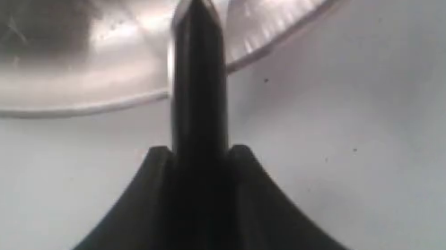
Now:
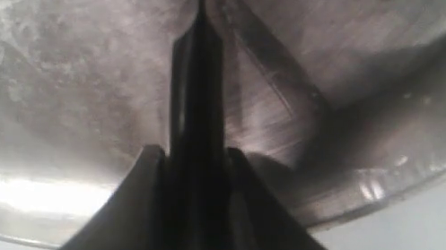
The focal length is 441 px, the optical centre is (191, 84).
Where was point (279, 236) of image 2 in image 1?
on the gripper
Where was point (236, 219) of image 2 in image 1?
on the gripper
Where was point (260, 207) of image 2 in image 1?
on the gripper
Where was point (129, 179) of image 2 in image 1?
on the gripper
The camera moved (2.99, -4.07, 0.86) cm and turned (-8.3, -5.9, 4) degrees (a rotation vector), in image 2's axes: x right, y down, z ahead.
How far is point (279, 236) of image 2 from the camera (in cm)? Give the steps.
Same point in image 1: it moves with the camera, so can't triangulate
Depth by eye ≈ 7.8 cm
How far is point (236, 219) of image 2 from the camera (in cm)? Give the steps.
Same point in image 1: it moves with the camera, so can't triangulate
Depth by eye ≈ 8.9 cm
